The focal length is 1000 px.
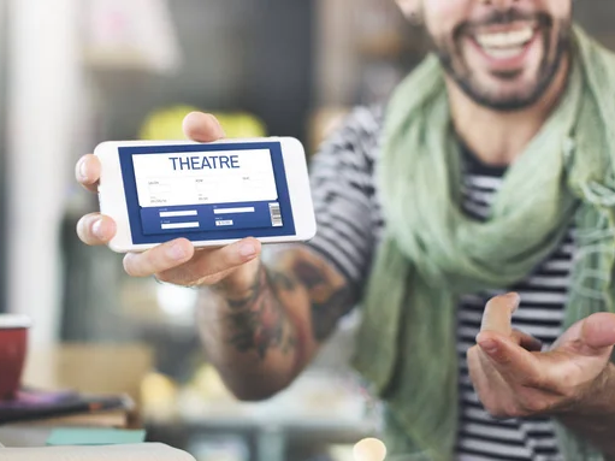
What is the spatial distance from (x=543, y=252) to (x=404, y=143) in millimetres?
214

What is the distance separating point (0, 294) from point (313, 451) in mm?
1205

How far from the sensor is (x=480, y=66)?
1049mm

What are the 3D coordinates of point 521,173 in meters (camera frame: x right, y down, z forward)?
(0.22, -0.06, 1.05)

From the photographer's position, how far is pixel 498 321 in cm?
78

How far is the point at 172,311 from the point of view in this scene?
2682 mm

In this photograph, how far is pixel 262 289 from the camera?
1007mm

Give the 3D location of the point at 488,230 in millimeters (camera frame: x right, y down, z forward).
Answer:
(190, 0, 1055)

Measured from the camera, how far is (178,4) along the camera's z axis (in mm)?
3095

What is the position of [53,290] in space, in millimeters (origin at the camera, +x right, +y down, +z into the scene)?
(-696, 165, 2764)

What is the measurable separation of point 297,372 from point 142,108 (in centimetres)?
204

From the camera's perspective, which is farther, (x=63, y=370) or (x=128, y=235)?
(x=63, y=370)

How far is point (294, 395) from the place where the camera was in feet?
6.97

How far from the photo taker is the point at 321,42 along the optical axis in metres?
2.96

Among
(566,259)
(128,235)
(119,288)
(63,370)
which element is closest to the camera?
(128,235)

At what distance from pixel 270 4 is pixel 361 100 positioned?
1.35 feet

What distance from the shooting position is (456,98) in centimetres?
112

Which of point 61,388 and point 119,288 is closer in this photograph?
point 61,388

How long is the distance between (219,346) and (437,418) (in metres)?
0.26

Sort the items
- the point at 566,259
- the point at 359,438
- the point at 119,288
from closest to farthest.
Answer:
the point at 566,259 → the point at 359,438 → the point at 119,288

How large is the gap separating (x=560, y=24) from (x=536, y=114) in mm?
97

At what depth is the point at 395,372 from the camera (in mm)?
1138

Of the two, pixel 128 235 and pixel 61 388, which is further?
pixel 61 388
